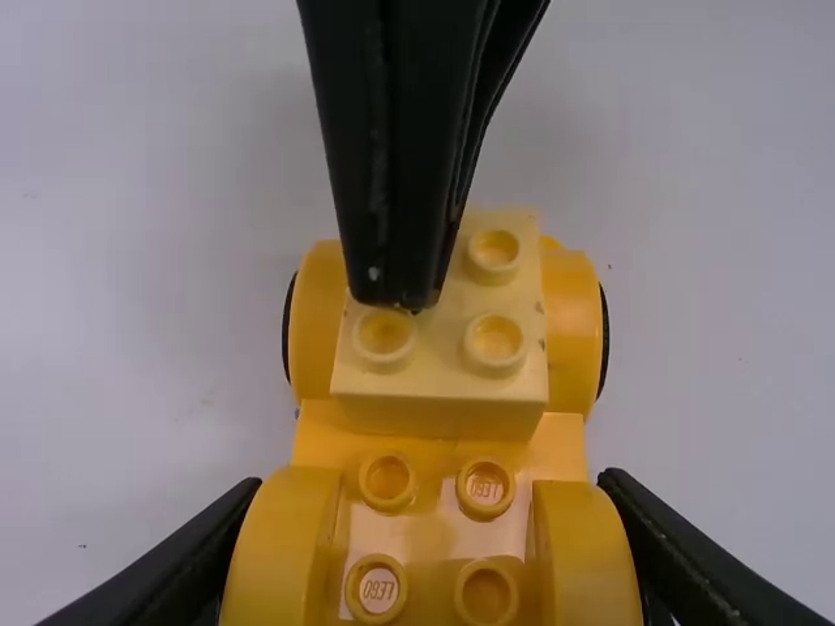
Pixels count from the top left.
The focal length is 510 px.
The up/down offset of the pale yellow block at 441,371 from the tool axis, in the gripper's own frame, is three centimetres up.
Relative to the camera, the pale yellow block at 441,371 sits at a depth of eight centimetres.
